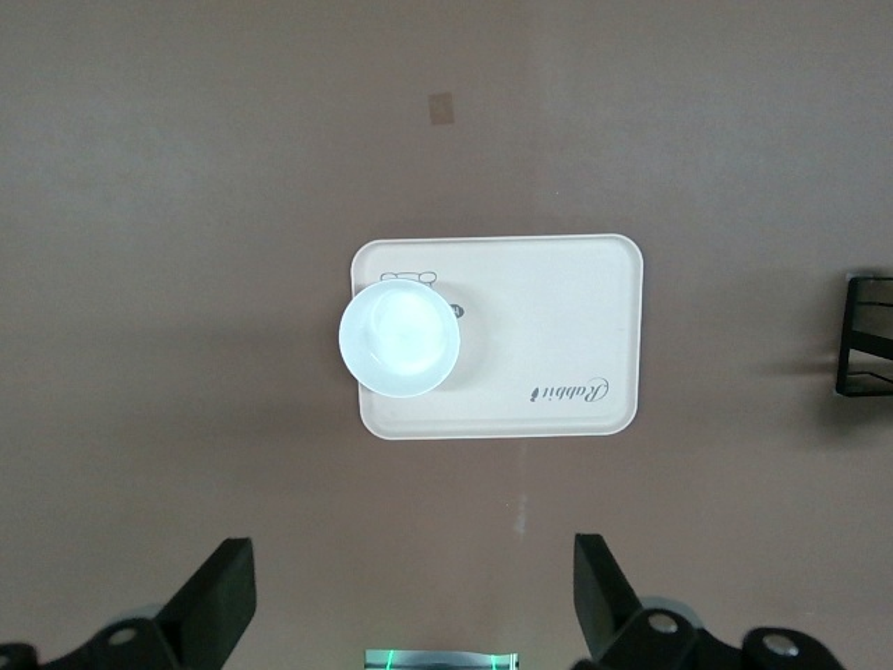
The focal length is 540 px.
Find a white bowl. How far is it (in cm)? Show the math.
Location: (401, 339)
Edges: (339, 337), (459, 337)
Apparent size = 459 - 339 = 120 px
Actual size: about 12.0 cm
Distance = focal length * actual size / apparent size = 540 * 12.0 / 120 = 54.0 cm
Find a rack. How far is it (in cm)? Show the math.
Location: (864, 335)
Edges: (863, 274), (863, 397)
Apparent size = 397 - 274 = 123 px
Actual size: about 13.3 cm
Distance = focal length * actual size / apparent size = 540 * 13.3 / 123 = 58.4 cm
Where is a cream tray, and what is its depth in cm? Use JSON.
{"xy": [558, 309], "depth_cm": 58.2}
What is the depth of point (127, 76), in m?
0.54
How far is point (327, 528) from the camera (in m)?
0.64
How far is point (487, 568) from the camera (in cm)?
64.8
